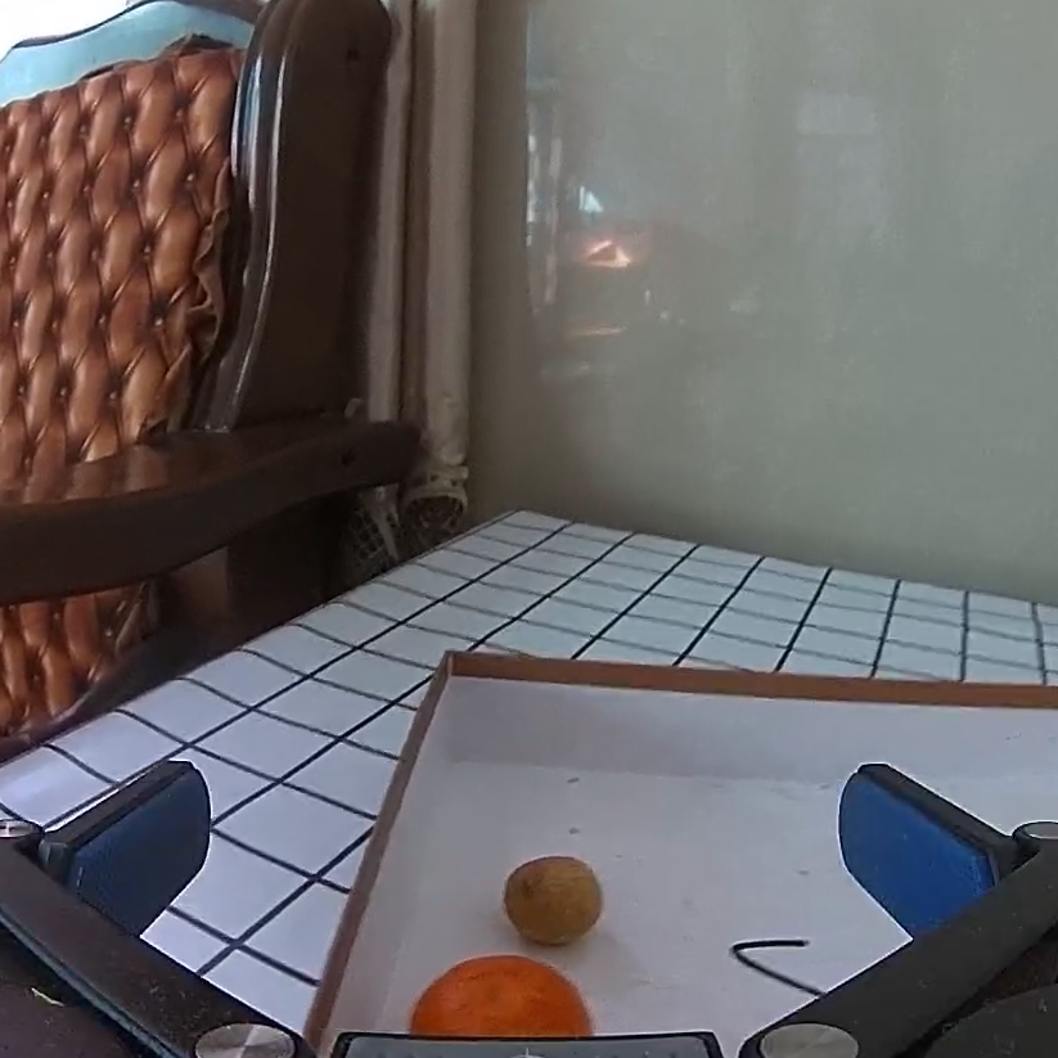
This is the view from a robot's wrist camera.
Is the small tan fruit located at (553,896) too wide to fit in a gripper that opens to 1 cm? Yes
Imagine sliding the small orange fruit located at (503,994) to where the small tan fruit located at (553,896) is: how far left/right, up/down and forward/back does it go, by the camera's axes? 1.3 cm right, 0.3 cm up, 5.7 cm forward
